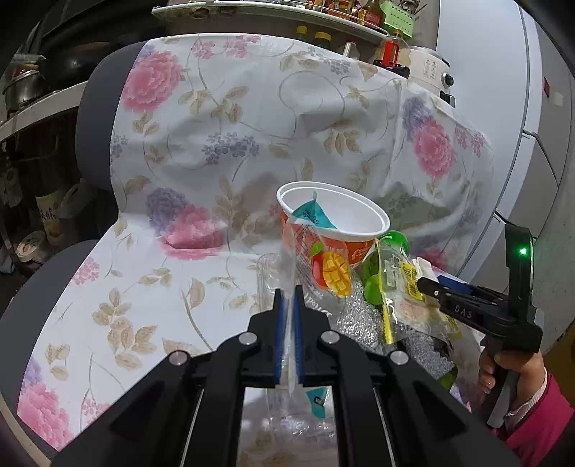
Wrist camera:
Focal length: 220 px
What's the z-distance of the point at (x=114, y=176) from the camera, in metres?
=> 0.265 metres
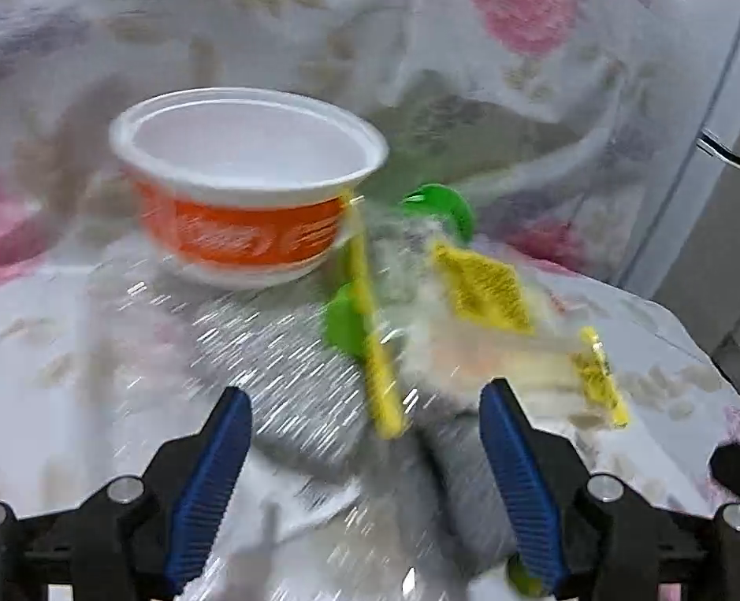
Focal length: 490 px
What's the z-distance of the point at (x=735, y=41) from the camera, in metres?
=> 0.399 metres
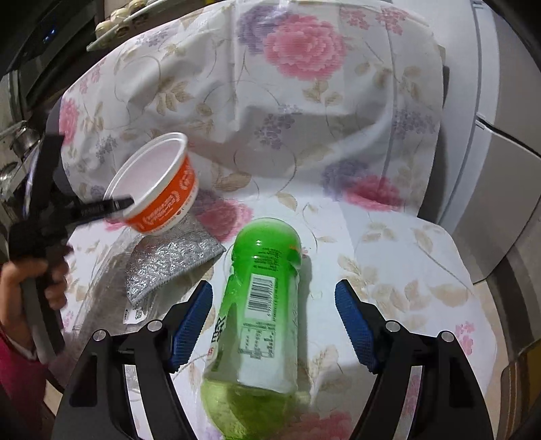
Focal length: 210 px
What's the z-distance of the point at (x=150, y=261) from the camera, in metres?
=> 0.200 metres
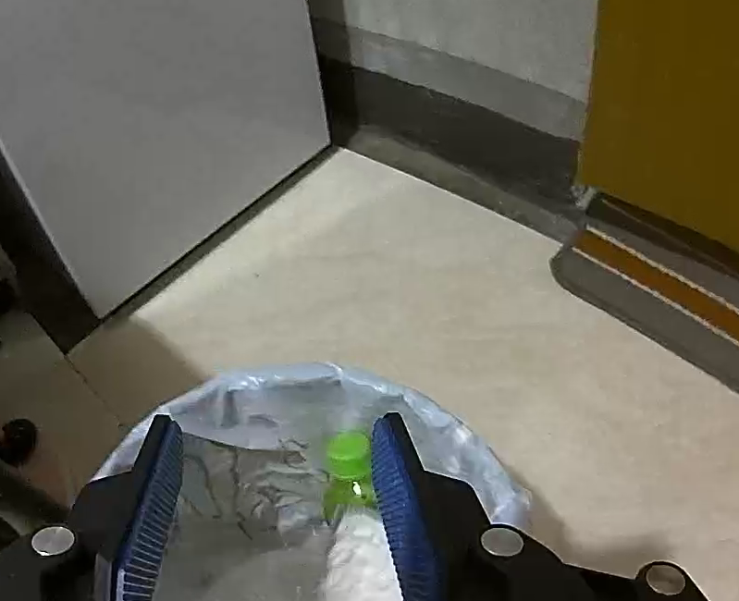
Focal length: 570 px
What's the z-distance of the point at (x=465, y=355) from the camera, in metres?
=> 0.706 metres
